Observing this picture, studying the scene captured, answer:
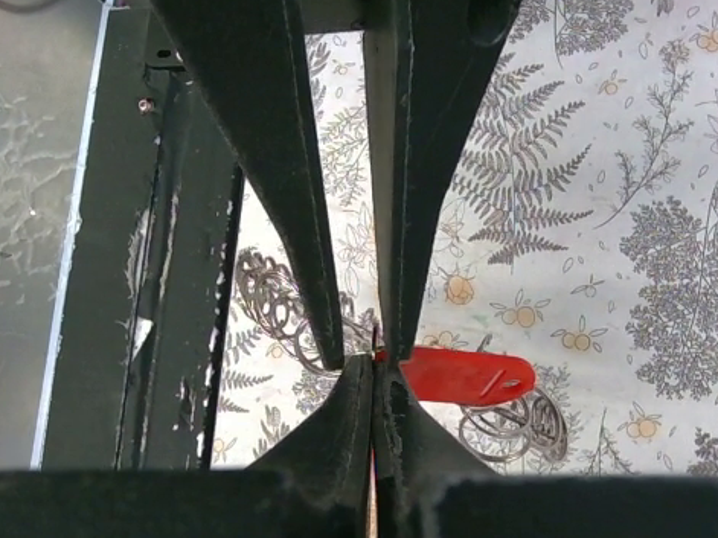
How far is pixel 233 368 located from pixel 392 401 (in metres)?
0.31

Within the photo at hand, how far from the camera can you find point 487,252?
377 mm

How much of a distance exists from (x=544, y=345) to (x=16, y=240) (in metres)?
0.39

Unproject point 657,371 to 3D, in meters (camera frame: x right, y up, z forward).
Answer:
(0.176, -0.060, 0.341)

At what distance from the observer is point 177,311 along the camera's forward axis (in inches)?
16.43

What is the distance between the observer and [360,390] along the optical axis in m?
0.12

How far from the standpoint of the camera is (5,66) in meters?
0.49

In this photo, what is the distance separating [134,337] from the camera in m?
0.42

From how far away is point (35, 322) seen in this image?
0.44m

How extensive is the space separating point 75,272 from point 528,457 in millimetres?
338

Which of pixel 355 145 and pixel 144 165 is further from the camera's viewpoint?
pixel 144 165

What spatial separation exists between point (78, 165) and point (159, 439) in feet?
0.70

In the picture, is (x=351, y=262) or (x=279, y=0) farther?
(x=351, y=262)

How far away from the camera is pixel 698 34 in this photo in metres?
0.37

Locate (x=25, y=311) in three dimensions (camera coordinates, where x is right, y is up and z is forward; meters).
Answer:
(-0.246, -0.032, 0.442)

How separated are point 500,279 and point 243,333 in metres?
0.17

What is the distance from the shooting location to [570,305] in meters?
0.36

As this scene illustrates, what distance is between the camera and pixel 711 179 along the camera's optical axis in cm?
35.5

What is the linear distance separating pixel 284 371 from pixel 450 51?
325 mm

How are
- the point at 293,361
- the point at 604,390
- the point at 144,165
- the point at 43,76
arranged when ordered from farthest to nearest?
1. the point at 43,76
2. the point at 144,165
3. the point at 293,361
4. the point at 604,390

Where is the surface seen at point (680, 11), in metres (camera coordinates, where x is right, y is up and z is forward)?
(0.205, 0.164, 0.379)

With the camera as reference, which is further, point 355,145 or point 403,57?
point 355,145

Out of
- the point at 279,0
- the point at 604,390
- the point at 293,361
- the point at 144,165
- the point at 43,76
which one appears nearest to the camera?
the point at 279,0
